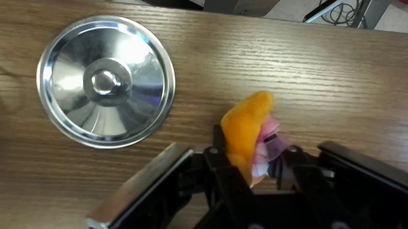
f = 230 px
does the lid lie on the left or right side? Left
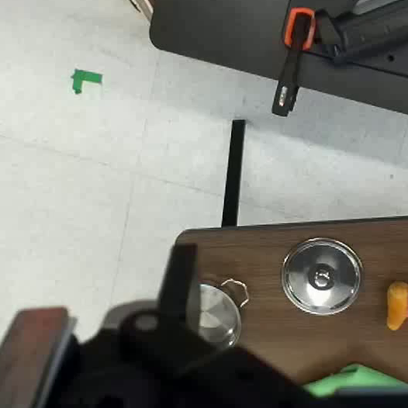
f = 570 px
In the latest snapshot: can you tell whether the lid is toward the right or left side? Right
